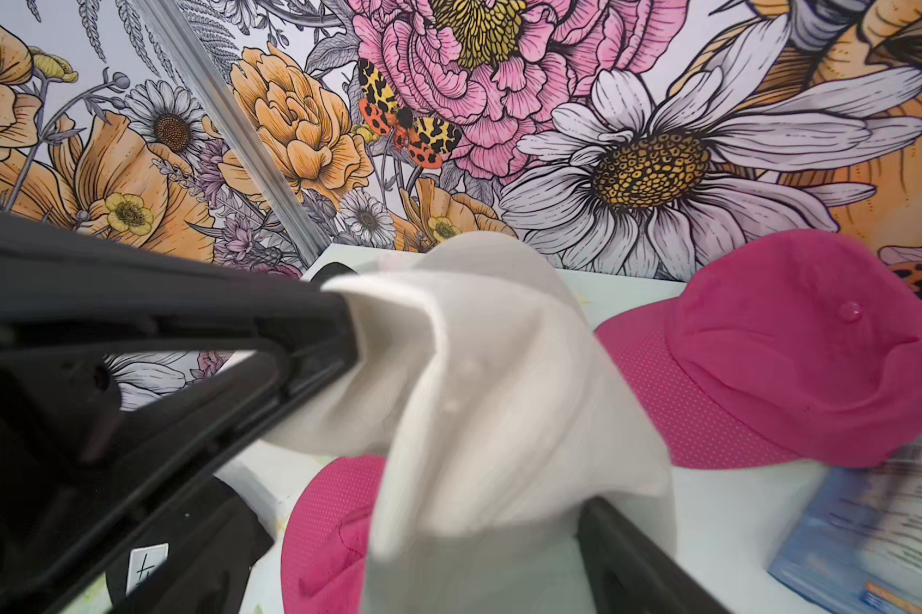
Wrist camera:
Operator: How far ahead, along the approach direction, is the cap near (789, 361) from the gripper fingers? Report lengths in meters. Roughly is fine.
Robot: 0.16 meters
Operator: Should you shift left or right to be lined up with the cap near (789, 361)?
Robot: Right
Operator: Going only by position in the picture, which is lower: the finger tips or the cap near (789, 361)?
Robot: The finger tips
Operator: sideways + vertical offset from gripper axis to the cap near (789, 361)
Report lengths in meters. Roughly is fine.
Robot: Right: 0.28 meters, then down: 0.07 meters
